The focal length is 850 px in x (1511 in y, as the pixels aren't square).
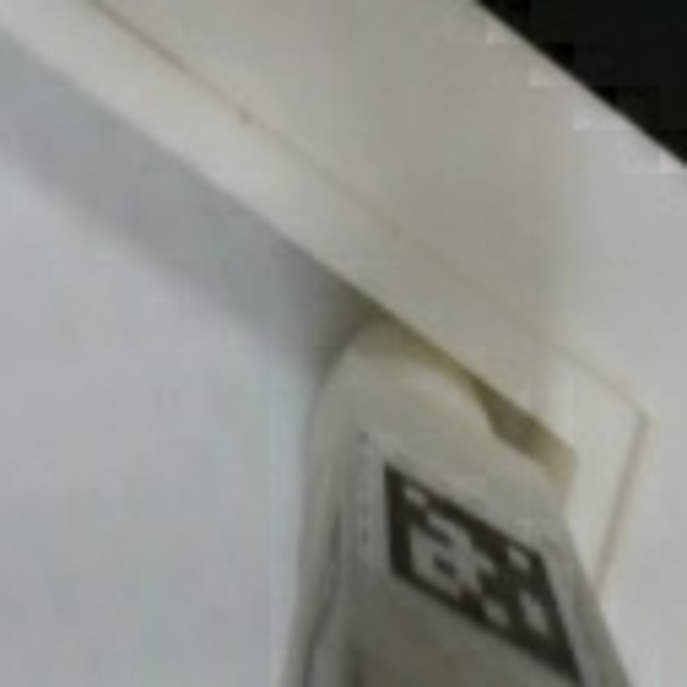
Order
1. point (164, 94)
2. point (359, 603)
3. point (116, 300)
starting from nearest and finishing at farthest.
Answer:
point (359, 603) < point (164, 94) < point (116, 300)

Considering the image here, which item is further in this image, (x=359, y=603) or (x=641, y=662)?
(x=641, y=662)

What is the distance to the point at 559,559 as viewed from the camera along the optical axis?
0.100 m

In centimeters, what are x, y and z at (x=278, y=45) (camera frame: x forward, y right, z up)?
(11.5, -0.9, 2.2)

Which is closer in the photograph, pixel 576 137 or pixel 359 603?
pixel 359 603

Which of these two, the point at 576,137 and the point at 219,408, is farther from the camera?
the point at 219,408

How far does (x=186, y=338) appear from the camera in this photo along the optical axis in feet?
0.479

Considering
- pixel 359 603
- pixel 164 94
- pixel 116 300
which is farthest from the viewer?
pixel 116 300

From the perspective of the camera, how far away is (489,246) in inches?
4.65

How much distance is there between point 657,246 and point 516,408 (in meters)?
0.024

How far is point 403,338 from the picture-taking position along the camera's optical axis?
0.435ft

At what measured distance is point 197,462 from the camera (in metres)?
0.148

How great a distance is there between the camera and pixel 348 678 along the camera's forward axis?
0.064 metres

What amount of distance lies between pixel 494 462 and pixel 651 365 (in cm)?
2.4

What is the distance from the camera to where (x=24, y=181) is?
0.143 meters

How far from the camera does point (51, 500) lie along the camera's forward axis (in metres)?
0.150

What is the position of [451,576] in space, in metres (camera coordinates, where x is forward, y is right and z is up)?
(0.086, 0.011, -0.013)

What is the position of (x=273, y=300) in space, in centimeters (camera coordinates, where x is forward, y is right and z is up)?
(14.5, -1.2, 0.4)

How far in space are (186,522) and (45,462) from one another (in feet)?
0.078

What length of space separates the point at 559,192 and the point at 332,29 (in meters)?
0.034

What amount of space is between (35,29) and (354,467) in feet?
0.178

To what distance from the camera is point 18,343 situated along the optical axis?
147 millimetres

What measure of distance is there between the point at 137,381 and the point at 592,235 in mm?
76
